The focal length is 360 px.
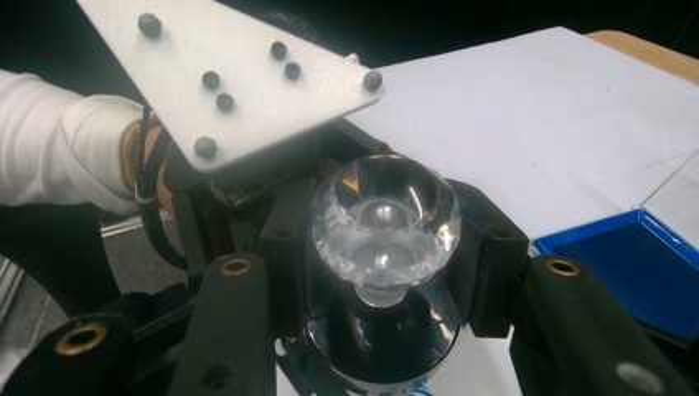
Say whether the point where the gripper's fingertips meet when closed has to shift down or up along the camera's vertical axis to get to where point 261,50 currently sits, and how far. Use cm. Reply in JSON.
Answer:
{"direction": "up", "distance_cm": 4.9}

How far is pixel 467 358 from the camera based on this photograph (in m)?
0.197

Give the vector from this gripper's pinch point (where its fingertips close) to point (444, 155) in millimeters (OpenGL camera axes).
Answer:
(78, 44, -212)

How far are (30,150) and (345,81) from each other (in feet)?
0.797

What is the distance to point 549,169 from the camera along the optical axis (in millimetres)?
300

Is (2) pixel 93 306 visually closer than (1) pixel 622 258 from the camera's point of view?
No

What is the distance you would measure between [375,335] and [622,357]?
2.07 inches

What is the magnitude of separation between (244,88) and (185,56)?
17 millimetres

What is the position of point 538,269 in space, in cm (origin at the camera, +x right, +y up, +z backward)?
(3.6, -1.4, -6.8)

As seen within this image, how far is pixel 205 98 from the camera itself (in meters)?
0.100

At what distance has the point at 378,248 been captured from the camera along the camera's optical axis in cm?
7.2

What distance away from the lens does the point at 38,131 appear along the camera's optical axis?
232mm

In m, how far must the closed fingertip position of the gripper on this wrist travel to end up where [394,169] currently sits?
0.032

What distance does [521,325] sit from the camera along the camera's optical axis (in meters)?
0.071

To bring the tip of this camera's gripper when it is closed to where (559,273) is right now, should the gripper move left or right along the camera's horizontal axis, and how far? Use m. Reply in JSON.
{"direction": "right", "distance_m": 0.031}

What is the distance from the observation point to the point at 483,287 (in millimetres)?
77

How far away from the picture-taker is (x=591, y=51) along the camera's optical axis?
17.55 inches

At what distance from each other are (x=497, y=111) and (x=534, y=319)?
345mm

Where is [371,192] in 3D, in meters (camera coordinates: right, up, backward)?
(0.005, 0.001, -0.080)

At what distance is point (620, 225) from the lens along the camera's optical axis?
0.234 meters

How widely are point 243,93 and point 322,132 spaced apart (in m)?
0.061

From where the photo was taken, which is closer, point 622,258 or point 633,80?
point 622,258

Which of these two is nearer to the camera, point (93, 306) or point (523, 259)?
point (523, 259)

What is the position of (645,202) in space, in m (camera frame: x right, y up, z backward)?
(0.222, -0.003, -0.266)

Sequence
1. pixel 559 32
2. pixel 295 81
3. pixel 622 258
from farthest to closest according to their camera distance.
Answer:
1. pixel 559 32
2. pixel 622 258
3. pixel 295 81

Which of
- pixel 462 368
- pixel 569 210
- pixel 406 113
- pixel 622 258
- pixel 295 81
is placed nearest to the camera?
pixel 295 81

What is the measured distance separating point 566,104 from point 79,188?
43.4cm
